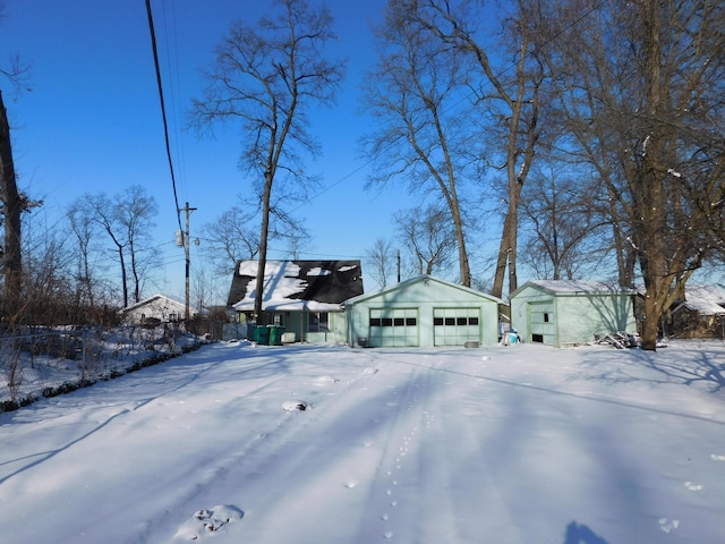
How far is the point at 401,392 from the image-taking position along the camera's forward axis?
9.20 m

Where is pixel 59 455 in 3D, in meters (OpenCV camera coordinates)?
(-2.88, 1.74, 4.84)

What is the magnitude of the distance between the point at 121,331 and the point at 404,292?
14.4 metres

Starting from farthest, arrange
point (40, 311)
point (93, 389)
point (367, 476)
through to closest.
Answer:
1. point (40, 311)
2. point (93, 389)
3. point (367, 476)

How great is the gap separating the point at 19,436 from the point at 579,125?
11.6 metres

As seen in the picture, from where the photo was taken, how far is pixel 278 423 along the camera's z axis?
653 centimetres

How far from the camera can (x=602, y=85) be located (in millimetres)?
11297

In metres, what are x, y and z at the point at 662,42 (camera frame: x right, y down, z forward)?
(5.66, -4.34, 9.62)

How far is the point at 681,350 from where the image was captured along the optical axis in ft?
54.7

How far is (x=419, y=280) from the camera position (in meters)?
24.6

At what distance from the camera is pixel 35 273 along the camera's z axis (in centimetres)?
1029

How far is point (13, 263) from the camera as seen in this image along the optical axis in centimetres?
1012

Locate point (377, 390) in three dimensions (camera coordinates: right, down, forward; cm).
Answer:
(28, 219, 940)

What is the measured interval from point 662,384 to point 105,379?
35.1ft

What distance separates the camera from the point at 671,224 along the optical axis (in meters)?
7.84

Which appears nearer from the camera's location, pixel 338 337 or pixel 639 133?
pixel 639 133

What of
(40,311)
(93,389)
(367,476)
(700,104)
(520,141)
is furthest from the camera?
(520,141)

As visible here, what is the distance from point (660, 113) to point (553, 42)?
11.1 m

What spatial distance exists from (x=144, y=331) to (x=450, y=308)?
14346mm

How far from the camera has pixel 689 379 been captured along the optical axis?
10312 mm

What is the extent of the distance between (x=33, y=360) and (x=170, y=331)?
7.20 meters

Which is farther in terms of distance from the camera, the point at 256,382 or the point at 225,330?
the point at 225,330
